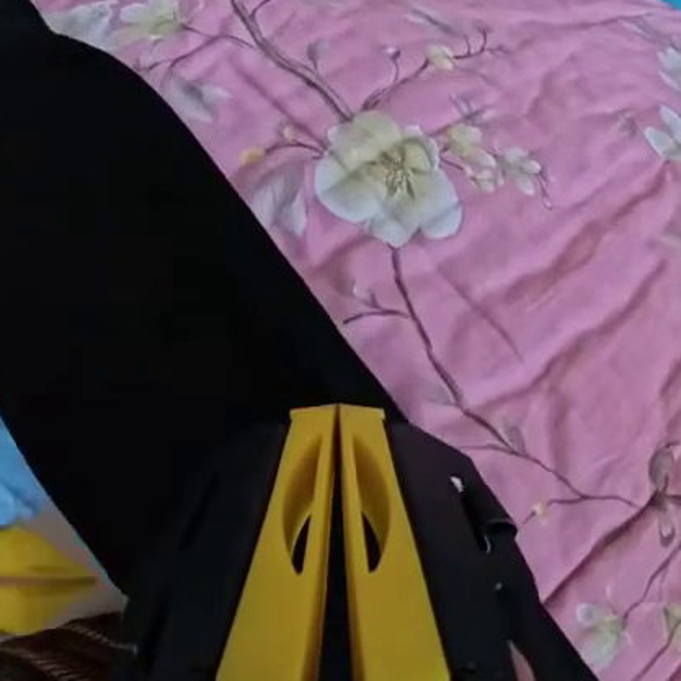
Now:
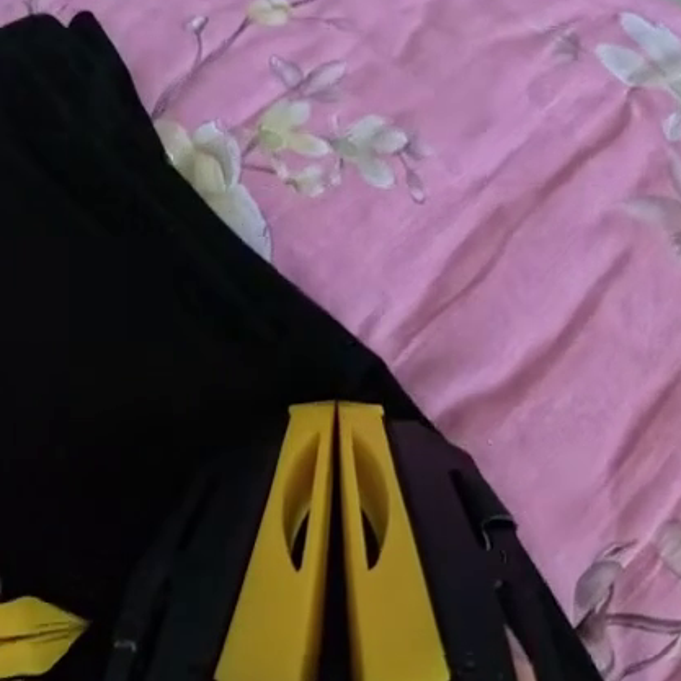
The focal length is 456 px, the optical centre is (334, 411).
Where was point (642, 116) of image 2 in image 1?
[672, 180]
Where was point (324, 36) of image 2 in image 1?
[479, 87]
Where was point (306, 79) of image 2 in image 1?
[472, 114]
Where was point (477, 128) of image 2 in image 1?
[577, 170]
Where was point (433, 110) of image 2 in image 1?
[551, 153]
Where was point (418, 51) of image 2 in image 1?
[539, 113]
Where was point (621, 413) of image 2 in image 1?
[665, 359]
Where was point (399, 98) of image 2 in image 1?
[531, 141]
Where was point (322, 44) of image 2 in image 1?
[479, 93]
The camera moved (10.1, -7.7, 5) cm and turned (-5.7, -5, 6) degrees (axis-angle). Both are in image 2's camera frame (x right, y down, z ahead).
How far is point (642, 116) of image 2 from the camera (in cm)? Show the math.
Same point in image 1: (672, 180)
Lens distortion: too large to triangulate
Estimated depth ≈ 17.6 cm
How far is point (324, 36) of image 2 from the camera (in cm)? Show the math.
Same point in image 1: (479, 87)
Lens distortion: too large to triangulate
Estimated depth ≈ 17.7 cm
